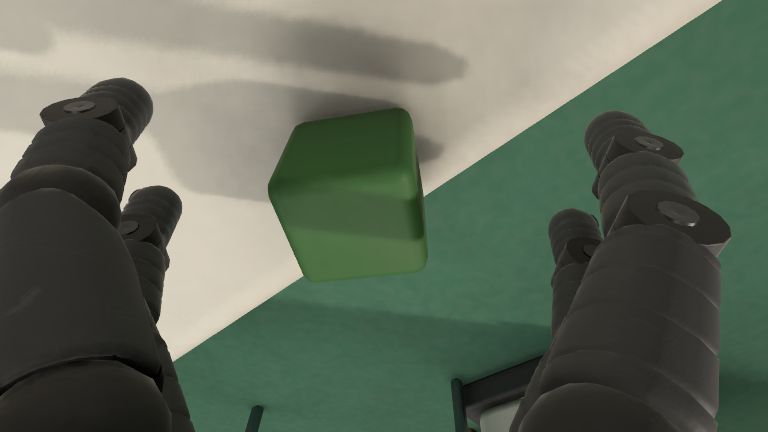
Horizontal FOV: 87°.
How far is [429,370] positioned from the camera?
1819 millimetres

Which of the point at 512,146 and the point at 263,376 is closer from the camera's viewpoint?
the point at 512,146

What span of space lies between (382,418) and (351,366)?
509 millimetres

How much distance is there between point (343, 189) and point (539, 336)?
1710mm

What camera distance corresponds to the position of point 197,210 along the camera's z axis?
20.1 cm

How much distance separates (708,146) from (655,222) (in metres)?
1.318

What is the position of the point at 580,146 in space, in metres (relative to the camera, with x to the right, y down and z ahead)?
(0.535, -0.189, 1.098)

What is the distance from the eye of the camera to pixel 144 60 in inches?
6.11

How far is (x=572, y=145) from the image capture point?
1.097m

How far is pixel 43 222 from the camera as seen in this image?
6.1cm

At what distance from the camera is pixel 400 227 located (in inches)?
5.41

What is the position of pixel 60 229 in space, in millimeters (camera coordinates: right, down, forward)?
(-48, 2, 60)

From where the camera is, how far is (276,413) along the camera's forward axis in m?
2.130

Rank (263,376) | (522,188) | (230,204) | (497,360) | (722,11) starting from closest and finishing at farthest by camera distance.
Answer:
1. (230,204)
2. (722,11)
3. (522,188)
4. (497,360)
5. (263,376)

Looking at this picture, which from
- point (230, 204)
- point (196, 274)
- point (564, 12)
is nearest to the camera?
point (564, 12)

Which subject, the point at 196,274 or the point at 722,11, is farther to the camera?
the point at 722,11

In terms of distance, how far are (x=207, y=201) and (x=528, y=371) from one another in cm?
177.8

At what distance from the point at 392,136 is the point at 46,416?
0.381 ft

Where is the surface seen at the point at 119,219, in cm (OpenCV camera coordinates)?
(-5.3, 0.1, 8.1)

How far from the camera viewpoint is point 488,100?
6.30 inches

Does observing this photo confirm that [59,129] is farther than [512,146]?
No

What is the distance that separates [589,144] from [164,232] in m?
0.134

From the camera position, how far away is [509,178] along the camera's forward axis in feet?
3.839
